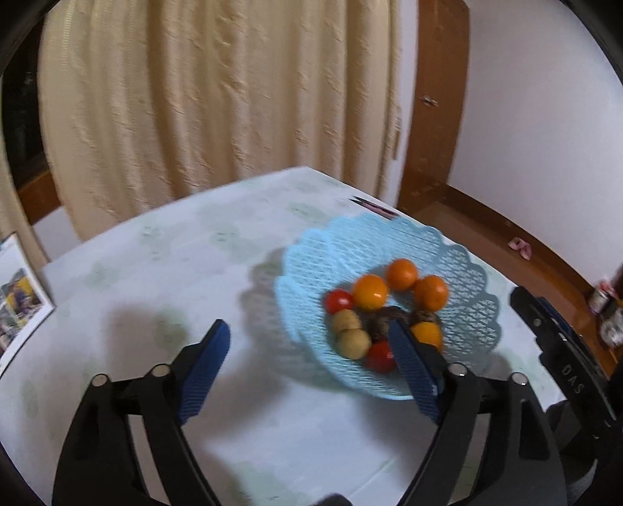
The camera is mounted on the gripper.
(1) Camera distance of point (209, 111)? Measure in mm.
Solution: Roughly 527 mm.
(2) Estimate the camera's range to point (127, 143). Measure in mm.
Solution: Roughly 364 mm.
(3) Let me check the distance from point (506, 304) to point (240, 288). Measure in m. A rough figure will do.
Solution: Roughly 0.34 m.
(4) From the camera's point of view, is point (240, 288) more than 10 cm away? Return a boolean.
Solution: True
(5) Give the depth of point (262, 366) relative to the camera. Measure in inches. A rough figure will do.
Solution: Roughly 8 in.
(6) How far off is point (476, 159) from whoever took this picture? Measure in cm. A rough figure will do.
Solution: Roughly 175 cm.
